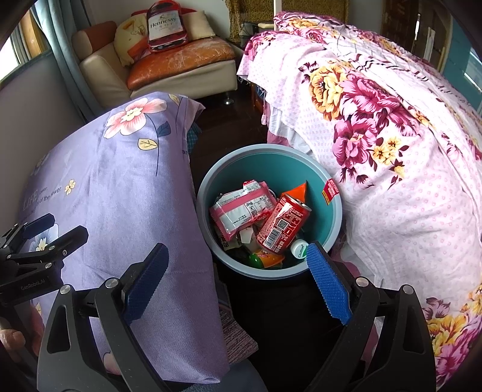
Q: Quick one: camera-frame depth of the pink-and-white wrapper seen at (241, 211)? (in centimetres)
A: About 30.5cm
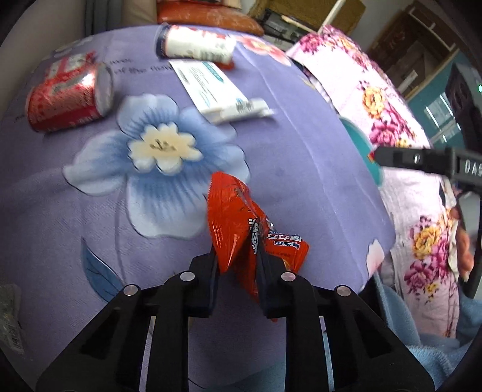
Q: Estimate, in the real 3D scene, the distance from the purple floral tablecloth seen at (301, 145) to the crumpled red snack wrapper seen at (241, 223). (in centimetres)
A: About 15.9cm
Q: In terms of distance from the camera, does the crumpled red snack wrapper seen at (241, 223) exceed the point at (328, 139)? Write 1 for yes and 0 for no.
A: 0
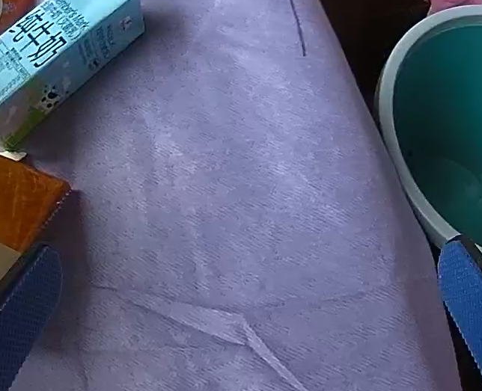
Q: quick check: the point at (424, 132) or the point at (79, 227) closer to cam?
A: The point at (79, 227)
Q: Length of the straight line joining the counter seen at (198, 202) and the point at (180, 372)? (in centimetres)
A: About 8.9cm
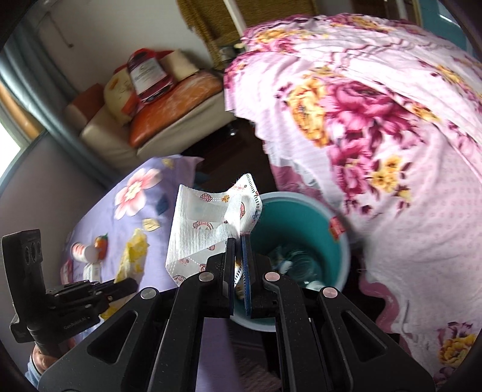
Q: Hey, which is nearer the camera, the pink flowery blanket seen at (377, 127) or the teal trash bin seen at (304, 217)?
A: The pink flowery blanket
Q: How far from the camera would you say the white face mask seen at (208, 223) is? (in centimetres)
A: About 13.9cm
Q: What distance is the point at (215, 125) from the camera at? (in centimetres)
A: About 107.5cm
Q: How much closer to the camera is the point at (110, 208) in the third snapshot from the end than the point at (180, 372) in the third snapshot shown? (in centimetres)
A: 9.5cm
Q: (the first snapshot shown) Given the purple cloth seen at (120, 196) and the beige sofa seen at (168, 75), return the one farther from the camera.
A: The beige sofa
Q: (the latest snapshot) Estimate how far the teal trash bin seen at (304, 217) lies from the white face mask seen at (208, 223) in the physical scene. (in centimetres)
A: About 24.9cm
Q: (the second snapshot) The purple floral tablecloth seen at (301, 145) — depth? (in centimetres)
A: About 21.8cm
